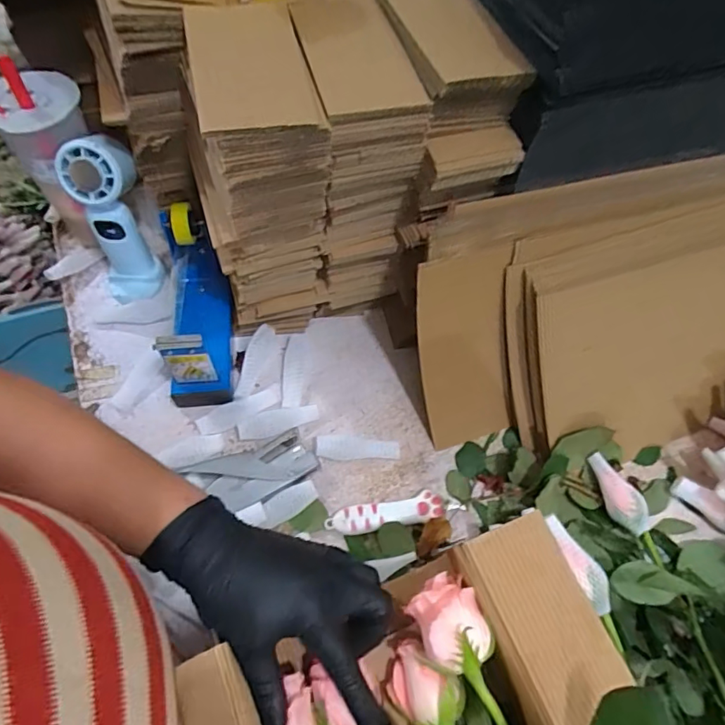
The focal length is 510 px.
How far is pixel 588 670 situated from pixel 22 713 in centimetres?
27.0

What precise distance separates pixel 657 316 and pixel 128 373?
572 mm

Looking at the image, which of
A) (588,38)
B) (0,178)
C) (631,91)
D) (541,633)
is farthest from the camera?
(0,178)

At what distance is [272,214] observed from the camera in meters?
0.425

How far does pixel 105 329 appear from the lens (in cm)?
60.3

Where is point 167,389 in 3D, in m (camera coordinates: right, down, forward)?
(-0.219, 0.030, 0.571)

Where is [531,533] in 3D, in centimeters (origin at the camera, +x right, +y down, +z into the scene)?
(10.4, 10.5, 31.3)

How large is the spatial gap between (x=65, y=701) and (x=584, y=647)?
0.259 m

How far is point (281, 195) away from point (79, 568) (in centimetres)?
30.6

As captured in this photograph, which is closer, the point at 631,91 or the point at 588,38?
the point at 588,38

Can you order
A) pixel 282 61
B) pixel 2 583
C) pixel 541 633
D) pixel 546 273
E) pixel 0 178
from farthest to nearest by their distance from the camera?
1. pixel 0 178
2. pixel 282 61
3. pixel 546 273
4. pixel 541 633
5. pixel 2 583

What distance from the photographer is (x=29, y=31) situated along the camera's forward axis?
0.484 meters

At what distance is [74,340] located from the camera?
59.4 cm

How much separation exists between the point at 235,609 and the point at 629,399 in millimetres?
447

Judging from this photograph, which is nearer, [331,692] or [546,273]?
[331,692]

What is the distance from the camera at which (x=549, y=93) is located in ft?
1.276

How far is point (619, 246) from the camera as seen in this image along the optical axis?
48.9 cm

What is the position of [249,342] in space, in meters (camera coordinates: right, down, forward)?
(-0.134, -0.025, 0.606)

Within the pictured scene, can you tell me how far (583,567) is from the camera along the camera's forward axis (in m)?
0.415

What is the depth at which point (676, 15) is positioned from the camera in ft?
1.181

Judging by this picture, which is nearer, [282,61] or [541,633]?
[541,633]

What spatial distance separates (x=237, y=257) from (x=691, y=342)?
0.482m

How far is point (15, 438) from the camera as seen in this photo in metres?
0.297
